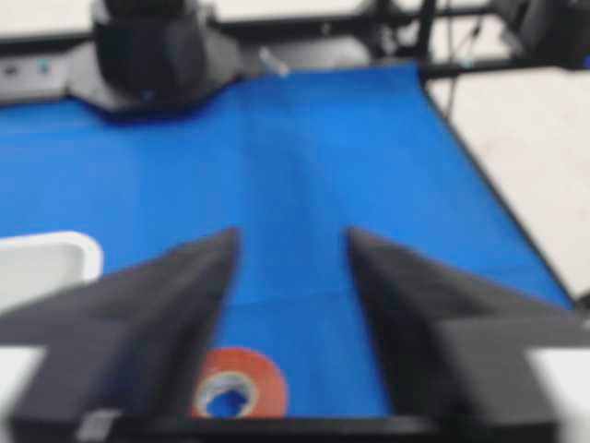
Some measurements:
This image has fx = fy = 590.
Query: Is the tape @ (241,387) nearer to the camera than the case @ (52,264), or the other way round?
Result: The tape is in front.
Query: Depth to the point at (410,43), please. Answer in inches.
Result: The depth is 30.7 inches.
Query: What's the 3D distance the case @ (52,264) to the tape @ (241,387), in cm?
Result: I'd say 37.2 centimeters.
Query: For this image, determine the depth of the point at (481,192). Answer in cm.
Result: Depth: 55.2 centimeters.
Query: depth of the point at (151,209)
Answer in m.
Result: It's 0.531 meters away.
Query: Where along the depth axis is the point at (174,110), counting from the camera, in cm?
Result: Roughly 64.7 centimeters from the viewpoint.
